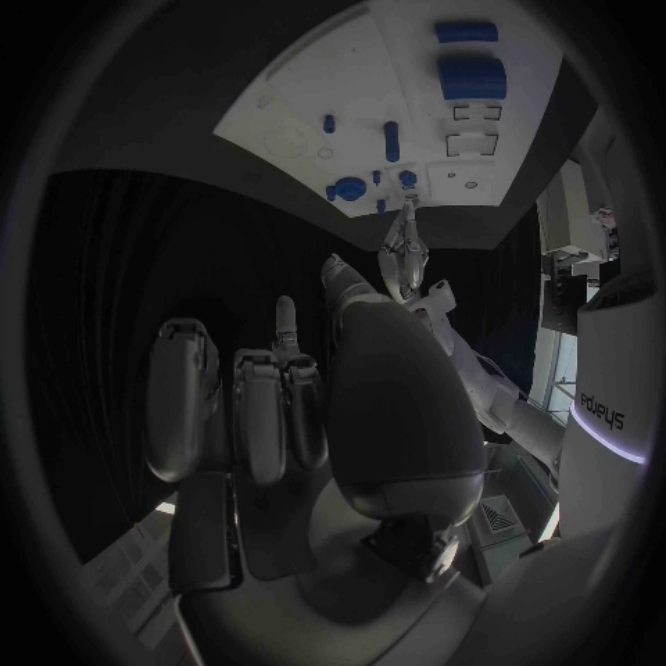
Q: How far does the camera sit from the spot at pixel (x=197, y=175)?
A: around 9.7 in
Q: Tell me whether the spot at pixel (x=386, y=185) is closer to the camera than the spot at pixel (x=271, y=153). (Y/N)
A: N
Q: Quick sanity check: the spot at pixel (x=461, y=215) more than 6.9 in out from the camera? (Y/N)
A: Y
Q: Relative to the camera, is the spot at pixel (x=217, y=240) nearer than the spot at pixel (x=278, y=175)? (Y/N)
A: N
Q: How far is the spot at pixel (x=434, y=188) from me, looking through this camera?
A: around 11.1 in
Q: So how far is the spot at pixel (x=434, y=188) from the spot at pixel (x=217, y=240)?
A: around 28.0 in
